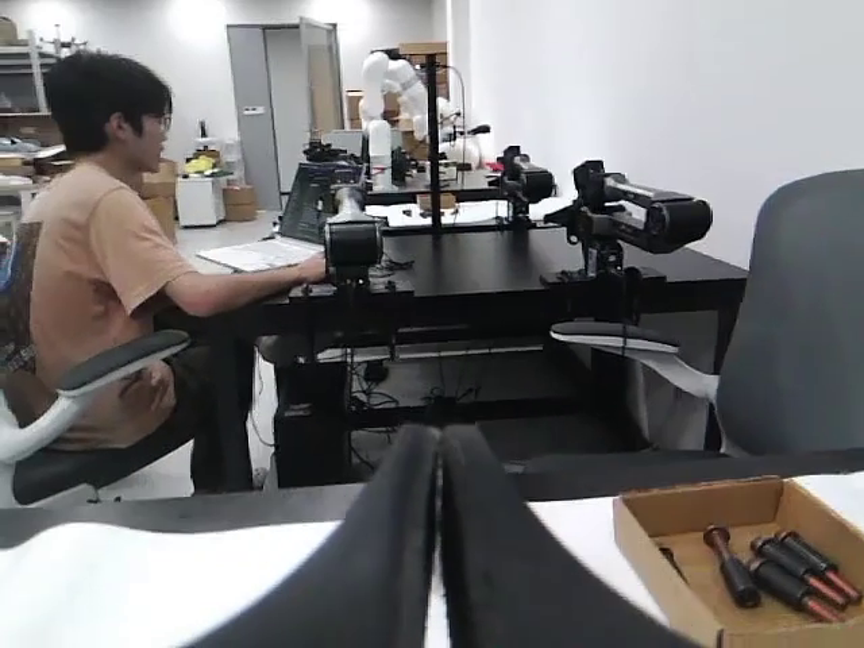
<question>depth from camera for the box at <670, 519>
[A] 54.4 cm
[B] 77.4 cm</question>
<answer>[A] 54.4 cm</answer>
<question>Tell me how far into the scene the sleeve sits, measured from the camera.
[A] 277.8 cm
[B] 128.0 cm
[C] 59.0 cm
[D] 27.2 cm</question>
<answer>[B] 128.0 cm</answer>
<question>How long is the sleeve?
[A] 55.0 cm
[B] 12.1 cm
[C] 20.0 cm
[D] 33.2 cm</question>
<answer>[C] 20.0 cm</answer>
